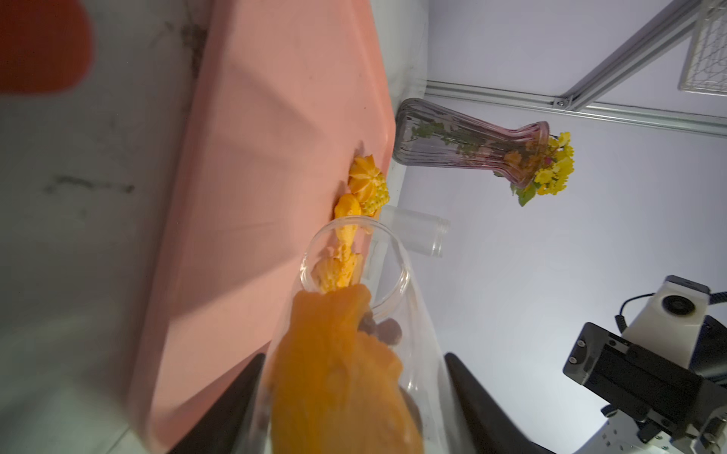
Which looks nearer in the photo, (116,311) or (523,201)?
(116,311)

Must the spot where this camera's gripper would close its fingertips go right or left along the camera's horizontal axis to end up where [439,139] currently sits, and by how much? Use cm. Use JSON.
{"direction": "right", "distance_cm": 12.8}

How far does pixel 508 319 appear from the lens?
2.469 feet

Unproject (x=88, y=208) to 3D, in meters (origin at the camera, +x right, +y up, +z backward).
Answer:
(-0.064, 0.003, -0.061)

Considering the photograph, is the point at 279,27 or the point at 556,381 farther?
the point at 556,381

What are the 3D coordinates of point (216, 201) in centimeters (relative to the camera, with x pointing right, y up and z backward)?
(-5.2, 0.8, -9.4)

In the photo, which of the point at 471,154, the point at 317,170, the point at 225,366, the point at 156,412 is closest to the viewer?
the point at 156,412

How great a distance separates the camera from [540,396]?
2.418 ft

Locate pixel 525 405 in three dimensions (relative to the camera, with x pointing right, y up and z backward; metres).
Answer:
(0.493, -0.498, -0.748)

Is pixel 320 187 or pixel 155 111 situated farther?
pixel 320 187

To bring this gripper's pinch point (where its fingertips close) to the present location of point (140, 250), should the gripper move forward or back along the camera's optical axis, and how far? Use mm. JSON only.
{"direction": "back", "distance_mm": 21}

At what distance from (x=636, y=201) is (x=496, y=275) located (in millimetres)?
384

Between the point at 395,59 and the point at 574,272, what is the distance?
74.7 cm

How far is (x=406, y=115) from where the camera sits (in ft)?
1.316

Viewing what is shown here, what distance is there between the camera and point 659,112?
632 millimetres

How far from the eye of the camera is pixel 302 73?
12.6 centimetres

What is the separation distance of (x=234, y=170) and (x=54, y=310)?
59mm

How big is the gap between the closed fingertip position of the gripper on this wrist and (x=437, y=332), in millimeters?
801

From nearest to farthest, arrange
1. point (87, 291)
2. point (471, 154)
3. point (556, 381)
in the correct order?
point (87, 291), point (471, 154), point (556, 381)

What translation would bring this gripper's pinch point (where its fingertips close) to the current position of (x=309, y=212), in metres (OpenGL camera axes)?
(-0.033, 0.058, -0.078)

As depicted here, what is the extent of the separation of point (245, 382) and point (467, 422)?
2.64 inches

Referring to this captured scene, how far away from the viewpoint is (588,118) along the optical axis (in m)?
0.683

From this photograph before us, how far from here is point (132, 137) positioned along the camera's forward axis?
6.5 centimetres

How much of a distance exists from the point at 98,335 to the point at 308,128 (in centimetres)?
11.7

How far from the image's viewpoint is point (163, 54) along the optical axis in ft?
0.221

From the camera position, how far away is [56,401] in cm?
6.4
